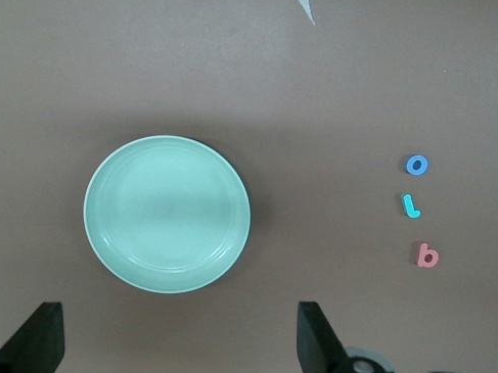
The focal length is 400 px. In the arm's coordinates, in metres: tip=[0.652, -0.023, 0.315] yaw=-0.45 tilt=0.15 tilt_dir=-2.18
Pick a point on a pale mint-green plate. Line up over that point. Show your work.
Pale mint-green plate: pixel (168, 217)
Going straight down, the gripper lands at: (204, 151)
Error right in the image ~ -0.045 m
Error up in the image ~ -0.085 m
Image right, in the arm's axes = (cos(yaw), sin(yaw)) = (cos(-0.45), sin(-0.45)) = (0.900, -0.435)
Image up, in the arm's axes = (-sin(yaw), cos(yaw)) = (0.435, 0.900)
Move = error right * image right + error up * image up = -0.045 * (0.900, -0.435) + (-0.085) * (0.435, 0.900) = (-0.077, -0.057) m
Goal = tip + move = (0.652, -0.023) + (-0.077, -0.057) = (0.575, -0.080) m
Distance to move = sqrt((-0.077)**2 + (-0.057)**2) = 0.096 m
Lined up before the move (within 0.02 m)? 0.096 >= 0.02, so no
